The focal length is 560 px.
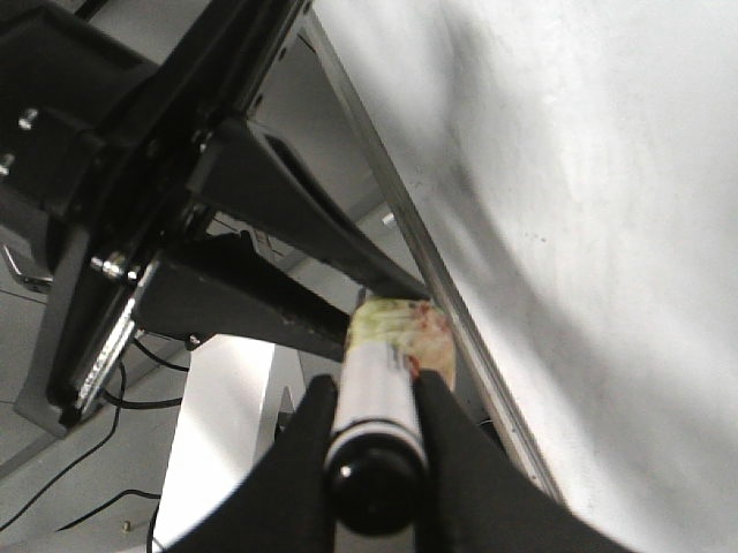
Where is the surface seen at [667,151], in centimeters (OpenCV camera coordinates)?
(7.2, -2.8, 14.1)

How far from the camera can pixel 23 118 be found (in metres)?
0.131

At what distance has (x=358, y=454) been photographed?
0.080m

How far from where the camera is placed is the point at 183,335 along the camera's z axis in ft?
0.542

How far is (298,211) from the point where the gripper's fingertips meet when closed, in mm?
56

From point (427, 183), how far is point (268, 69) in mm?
136

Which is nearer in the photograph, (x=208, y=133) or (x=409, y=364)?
(x=409, y=364)

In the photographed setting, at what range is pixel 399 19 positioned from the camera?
0.915 feet

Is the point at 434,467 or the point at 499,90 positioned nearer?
the point at 434,467

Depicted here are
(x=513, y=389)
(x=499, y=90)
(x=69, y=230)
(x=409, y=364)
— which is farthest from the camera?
(x=513, y=389)

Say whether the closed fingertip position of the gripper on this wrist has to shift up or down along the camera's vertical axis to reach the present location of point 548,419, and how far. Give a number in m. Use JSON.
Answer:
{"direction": "down", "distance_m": 0.028}

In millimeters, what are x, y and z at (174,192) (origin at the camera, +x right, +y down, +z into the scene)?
(-54, -19, 154)

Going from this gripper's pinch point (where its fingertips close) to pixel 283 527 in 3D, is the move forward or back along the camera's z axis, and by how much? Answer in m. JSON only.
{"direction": "back", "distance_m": 0.052}

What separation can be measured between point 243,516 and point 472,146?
0.190 m

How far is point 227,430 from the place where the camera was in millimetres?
530

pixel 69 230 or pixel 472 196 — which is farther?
pixel 472 196

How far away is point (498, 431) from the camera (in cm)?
24.7

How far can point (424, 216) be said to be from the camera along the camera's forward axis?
0.296 m

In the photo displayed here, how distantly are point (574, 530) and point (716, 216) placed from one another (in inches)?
3.82

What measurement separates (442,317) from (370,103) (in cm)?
22.3

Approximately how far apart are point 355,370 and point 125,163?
75 mm

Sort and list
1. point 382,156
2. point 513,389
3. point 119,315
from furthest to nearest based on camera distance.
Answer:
1. point 382,156
2. point 513,389
3. point 119,315

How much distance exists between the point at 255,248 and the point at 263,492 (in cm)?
13.1

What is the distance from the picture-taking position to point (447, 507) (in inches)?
2.75

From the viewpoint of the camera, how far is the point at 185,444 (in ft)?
1.822

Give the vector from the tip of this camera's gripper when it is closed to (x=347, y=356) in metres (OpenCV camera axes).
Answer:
(-0.006, -0.012, 0.007)

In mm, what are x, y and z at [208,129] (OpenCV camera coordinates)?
(-44, -36, 151)
